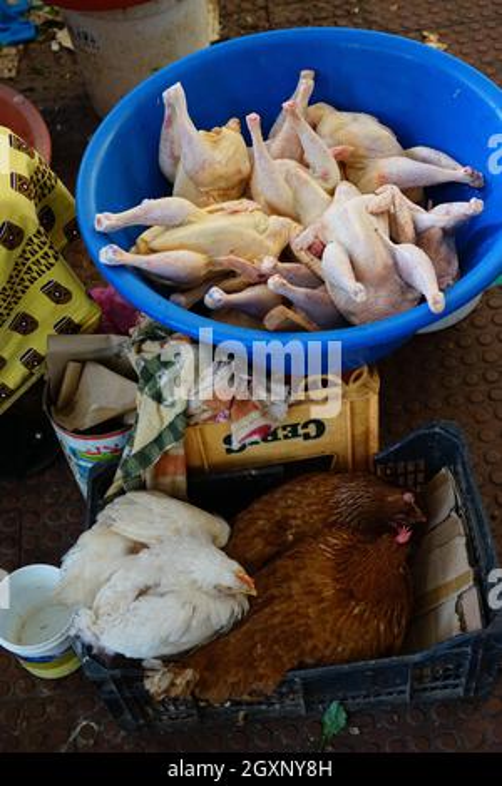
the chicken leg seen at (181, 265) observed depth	1.59 m
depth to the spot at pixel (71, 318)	1.74 m
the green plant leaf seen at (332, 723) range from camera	1.67 m
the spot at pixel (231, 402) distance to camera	1.62 m
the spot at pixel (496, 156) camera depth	1.65 m
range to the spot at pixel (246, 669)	1.54 m
